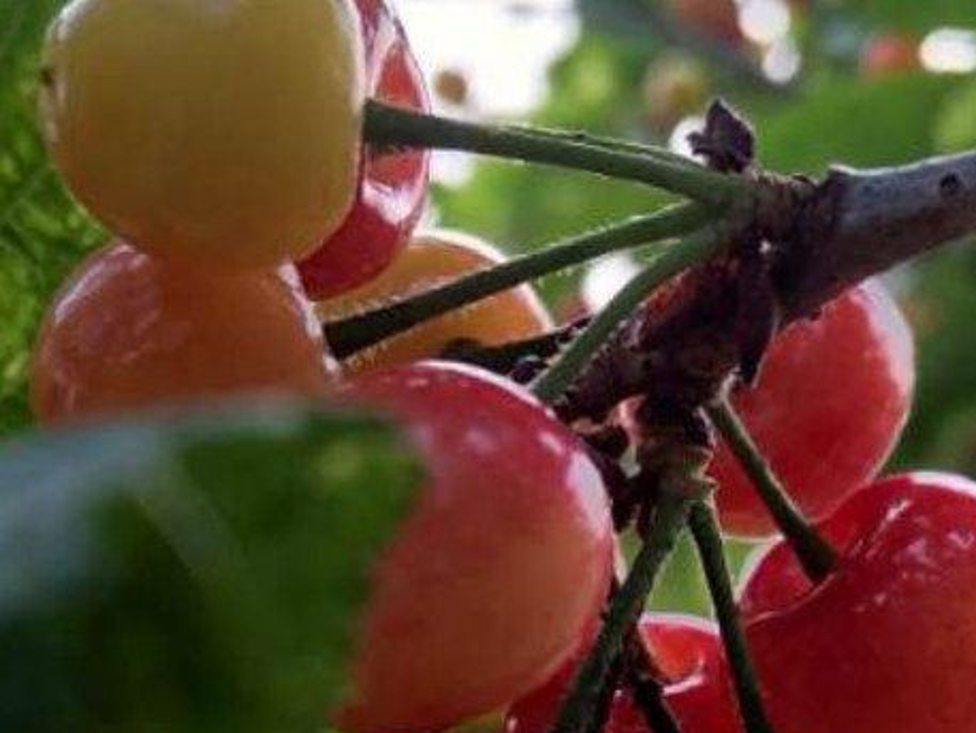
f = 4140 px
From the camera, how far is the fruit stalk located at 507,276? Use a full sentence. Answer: Looking through the camera, the fruit stalk located at 507,276 is about 23.5 cm away.
